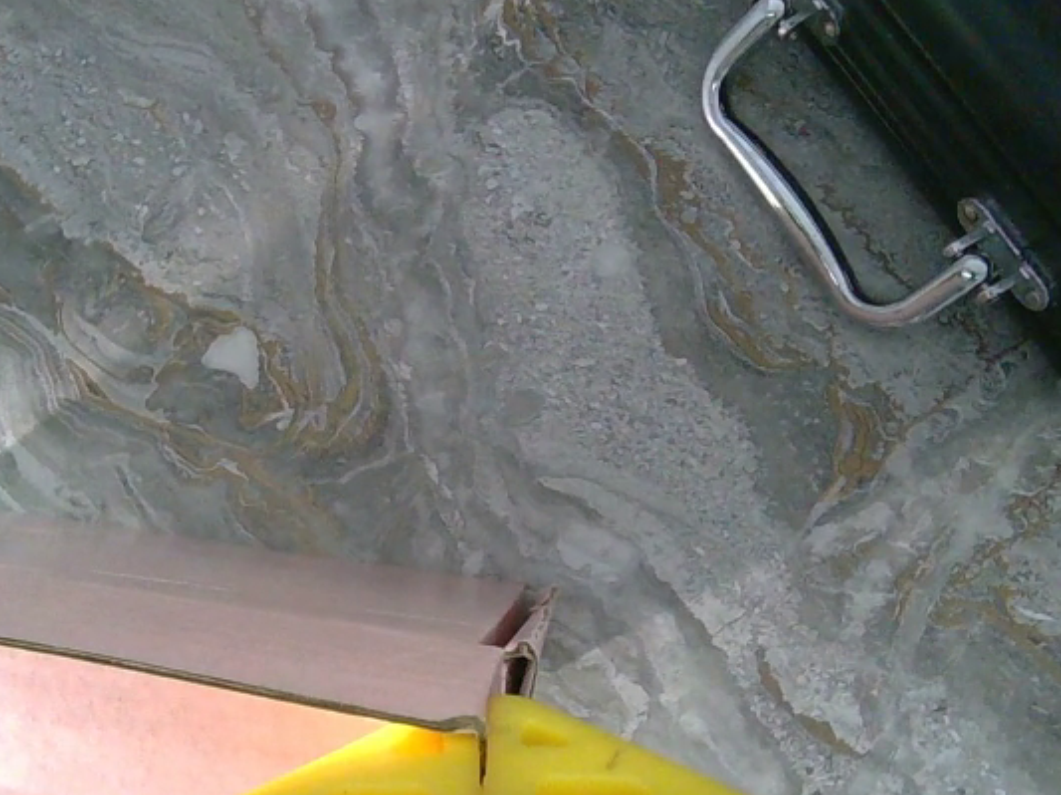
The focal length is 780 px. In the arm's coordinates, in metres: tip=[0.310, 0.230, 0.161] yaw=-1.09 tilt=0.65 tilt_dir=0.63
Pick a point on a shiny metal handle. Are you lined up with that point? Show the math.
Shiny metal handle: at (970, 271)
Going straight down, the gripper lands at: (537, 660)
Error right in the image ≈ 0.121 m
Error up in the image ≈ 0.102 m
Image right, in the arm's axes = (cos(yaw), sin(yaw)) = (cos(-1.09), sin(-1.09)) = (0.462, -0.887)
Image up, in the arm's axes = (-sin(yaw), cos(yaw)) = (0.887, 0.462)
Move = error right · image right + error up · image up = 0.121 · (0.462, -0.887) + 0.102 · (0.887, 0.462) = (0.146, -0.060) m
Goal = tip + move = (0.310, 0.230) + (0.146, -0.060) = (0.456, 0.170) m
Length of the move = √(0.146² + (-0.060)²) = 0.158 m
Lined up (within 0.02 m)? 0.158 ≥ 0.02, so no
